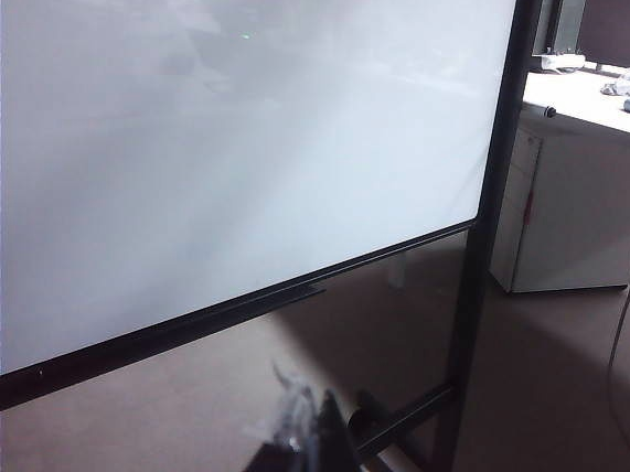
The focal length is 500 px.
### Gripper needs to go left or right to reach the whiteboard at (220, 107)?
left

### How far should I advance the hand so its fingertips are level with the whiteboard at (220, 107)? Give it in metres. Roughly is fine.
0.36 meters

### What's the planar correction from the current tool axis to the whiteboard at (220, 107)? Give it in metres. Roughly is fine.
0.12 meters left, 0.06 meters down

